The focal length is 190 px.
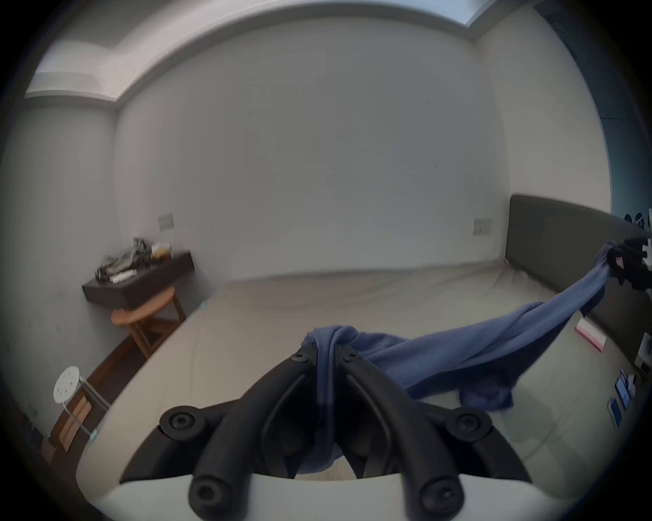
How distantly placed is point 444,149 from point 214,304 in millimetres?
1570

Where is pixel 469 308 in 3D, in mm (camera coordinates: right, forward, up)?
(607, 657, -202)

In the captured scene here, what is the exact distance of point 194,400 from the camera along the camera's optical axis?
1.216 ft

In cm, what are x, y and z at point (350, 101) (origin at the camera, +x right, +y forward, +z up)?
(13.5, 81.6, 88.2)

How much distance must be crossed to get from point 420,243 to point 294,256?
757mm

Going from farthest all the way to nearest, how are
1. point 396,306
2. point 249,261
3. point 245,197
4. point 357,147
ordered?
1. point 249,261
2. point 245,197
3. point 357,147
4. point 396,306

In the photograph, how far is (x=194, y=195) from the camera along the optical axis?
1012 mm

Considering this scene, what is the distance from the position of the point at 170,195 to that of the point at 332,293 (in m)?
1.27

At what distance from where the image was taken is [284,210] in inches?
40.83

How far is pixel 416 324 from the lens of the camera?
0.64 m

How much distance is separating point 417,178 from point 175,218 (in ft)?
5.18

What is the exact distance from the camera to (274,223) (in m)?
1.06

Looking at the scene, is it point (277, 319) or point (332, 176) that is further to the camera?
point (332, 176)

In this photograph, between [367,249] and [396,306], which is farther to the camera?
[367,249]

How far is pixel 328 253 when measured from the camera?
3.644 feet

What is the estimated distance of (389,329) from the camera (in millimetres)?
644

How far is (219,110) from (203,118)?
12.8cm

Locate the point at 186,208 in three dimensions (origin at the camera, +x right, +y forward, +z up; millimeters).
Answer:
(-934, 1040, 354)

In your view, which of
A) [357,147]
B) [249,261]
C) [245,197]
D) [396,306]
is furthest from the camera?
[249,261]

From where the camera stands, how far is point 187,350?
569 millimetres

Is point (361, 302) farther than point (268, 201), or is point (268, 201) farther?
point (268, 201)

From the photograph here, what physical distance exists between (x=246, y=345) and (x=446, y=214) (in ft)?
4.05

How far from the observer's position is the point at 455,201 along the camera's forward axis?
38.15 inches
